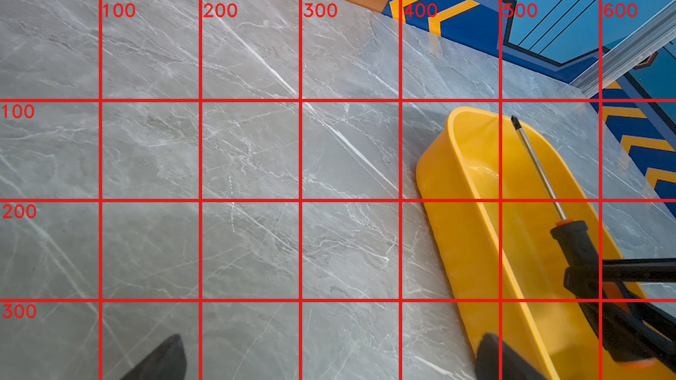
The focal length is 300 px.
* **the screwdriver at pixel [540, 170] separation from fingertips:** 303 millimeters
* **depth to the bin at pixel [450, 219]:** 247 millimeters
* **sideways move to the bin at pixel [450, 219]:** 96 millimeters right
